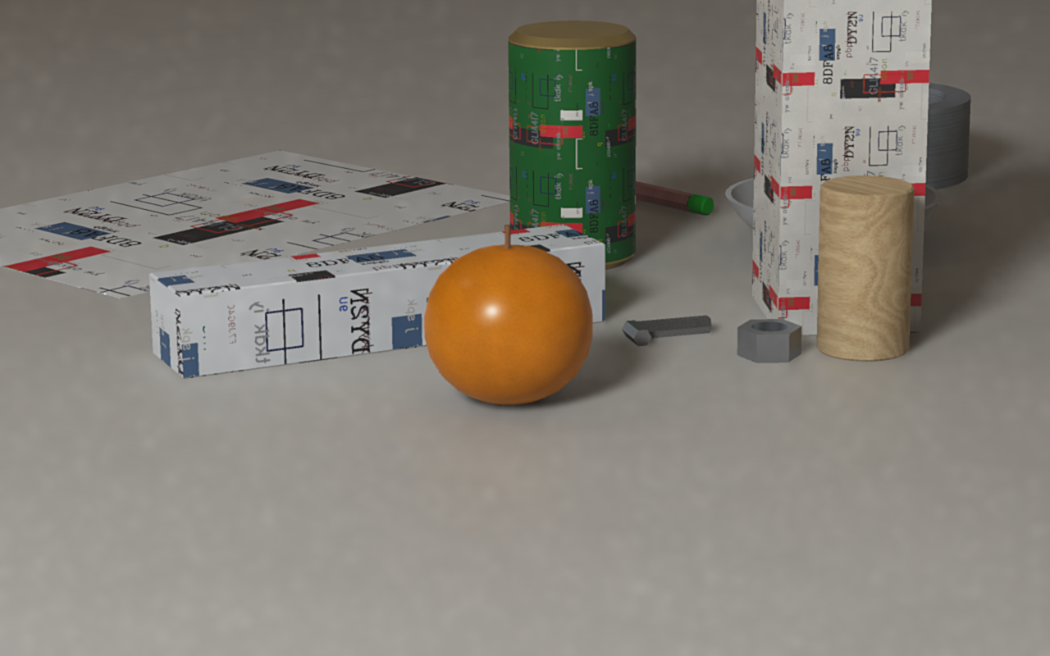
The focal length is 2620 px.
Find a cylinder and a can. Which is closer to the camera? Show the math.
Cylinder: at (865, 267), depth: about 118.3 cm
Can: at (574, 131), depth: about 133.2 cm
Comparison: 118.3 < 133.2
Answer: cylinder
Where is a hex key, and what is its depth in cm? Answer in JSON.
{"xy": [665, 328], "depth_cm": 123.5}
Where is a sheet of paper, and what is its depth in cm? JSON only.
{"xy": [218, 219], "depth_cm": 147.9}
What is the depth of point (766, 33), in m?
1.242
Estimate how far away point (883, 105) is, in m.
1.210
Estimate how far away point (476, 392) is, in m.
1.120
